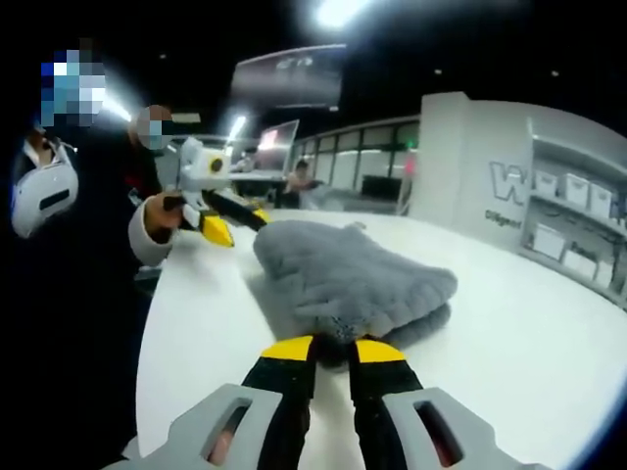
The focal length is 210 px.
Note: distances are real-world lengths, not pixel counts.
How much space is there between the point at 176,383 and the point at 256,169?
39.47 inches

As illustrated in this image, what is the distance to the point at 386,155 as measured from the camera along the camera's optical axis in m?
3.75

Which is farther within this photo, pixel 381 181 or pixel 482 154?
pixel 381 181

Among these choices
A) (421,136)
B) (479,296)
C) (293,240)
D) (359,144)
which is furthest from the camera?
(359,144)

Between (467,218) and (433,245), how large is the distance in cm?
223.4

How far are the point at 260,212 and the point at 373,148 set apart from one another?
14.141 ft

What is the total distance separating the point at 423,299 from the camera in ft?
0.45

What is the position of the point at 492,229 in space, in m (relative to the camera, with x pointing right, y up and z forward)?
(2.033, 0.166, 1.954)

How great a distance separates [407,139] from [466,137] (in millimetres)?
1435

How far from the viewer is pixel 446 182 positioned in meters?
2.27

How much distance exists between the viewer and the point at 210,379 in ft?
0.33

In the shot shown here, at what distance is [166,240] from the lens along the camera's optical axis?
12.17 inches

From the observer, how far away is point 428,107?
2255mm

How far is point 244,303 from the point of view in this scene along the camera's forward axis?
0.20 m

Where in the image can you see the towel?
[358, 268]

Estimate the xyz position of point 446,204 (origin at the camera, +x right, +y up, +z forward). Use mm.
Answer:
(1524, 497, 2307)

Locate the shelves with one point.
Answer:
(578, 230)

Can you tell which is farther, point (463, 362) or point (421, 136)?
point (421, 136)

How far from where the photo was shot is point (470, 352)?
0.484 ft
